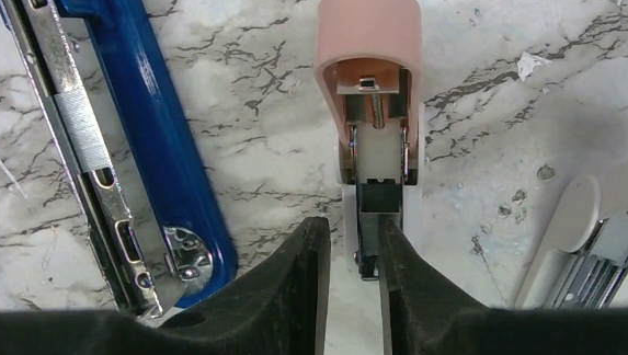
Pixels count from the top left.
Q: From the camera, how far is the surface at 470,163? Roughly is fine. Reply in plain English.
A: The camera is 16 cm from the surface at 470,163.
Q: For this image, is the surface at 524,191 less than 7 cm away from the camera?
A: no
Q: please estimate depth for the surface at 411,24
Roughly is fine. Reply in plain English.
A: Maybe 9 cm.
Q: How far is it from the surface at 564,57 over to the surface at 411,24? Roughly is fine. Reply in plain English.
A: Roughly 8 cm in a straight line.
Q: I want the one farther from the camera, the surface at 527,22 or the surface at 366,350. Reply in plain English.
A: The surface at 366,350 sits farther back.
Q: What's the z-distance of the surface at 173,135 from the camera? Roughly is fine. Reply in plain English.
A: Approximately 17 cm.
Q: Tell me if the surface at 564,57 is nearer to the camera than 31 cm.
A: yes
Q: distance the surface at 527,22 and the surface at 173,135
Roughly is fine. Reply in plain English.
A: My estimate is 12 cm.
